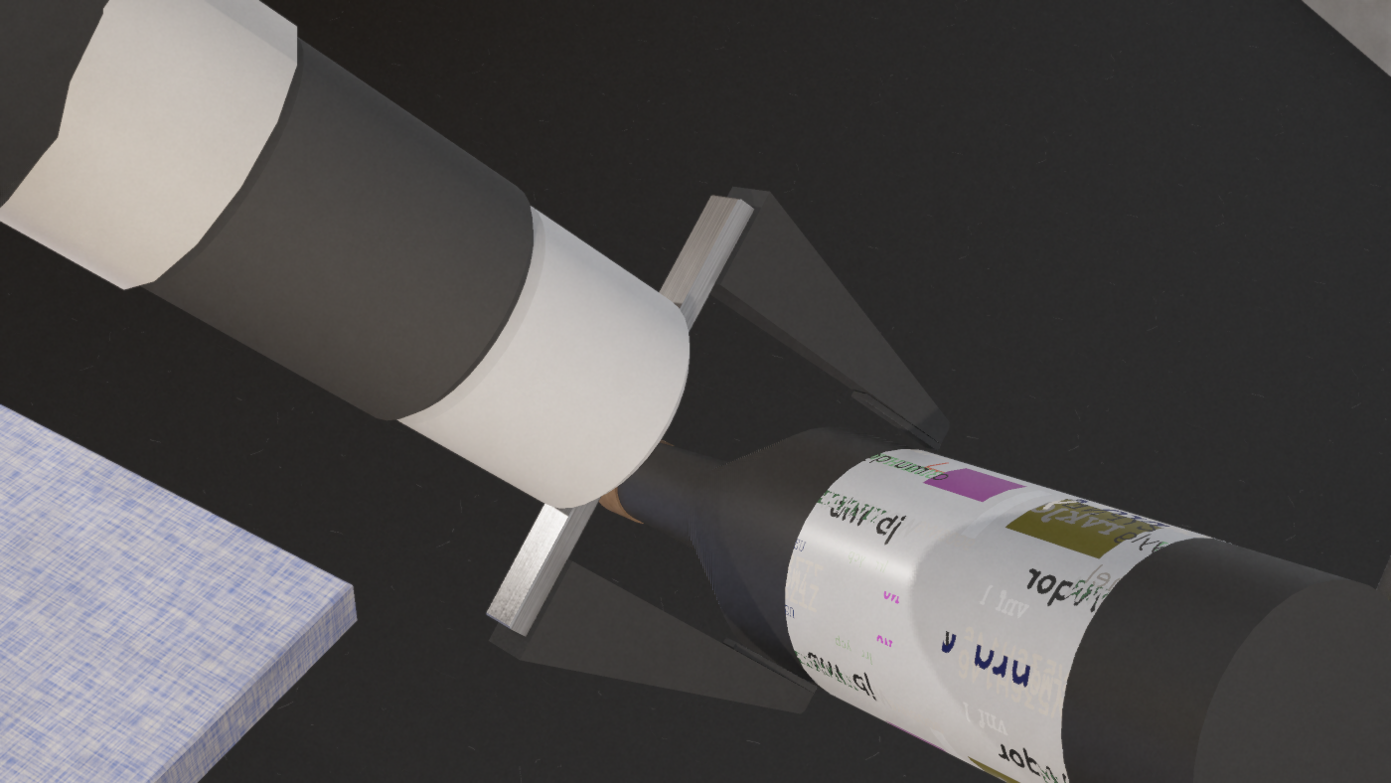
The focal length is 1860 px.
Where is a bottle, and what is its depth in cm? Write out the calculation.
Location: (1029, 617)
Edge pixels: (959, 758), (1041, 486)
Apparent size = √((1041 − 959)² + (758 − 486)²) = 284 px
True size ≈ 7.3 cm
Distance from the camera = focal length × true size / apparent size = 1860 × 7.3 / 284 = 47.8 cm
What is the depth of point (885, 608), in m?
0.483
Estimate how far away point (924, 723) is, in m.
0.482
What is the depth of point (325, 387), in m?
0.431
